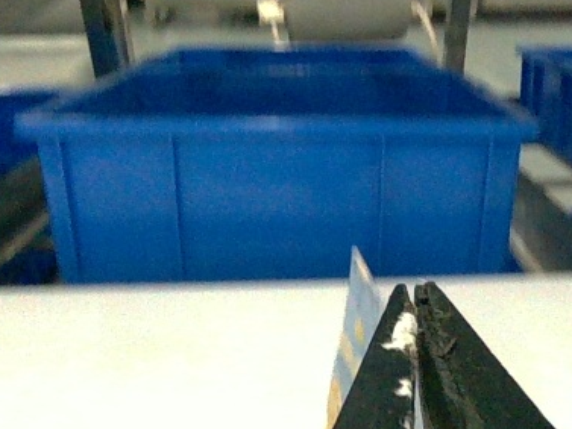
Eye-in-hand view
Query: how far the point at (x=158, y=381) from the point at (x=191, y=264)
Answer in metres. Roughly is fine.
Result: 0.16 m
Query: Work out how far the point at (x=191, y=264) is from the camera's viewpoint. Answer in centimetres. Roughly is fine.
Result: 62 cm
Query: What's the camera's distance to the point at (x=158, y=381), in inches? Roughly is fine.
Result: 19 in
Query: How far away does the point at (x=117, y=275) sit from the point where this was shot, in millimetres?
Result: 624 mm
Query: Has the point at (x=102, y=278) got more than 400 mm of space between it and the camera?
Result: yes
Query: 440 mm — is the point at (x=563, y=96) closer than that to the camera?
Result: no
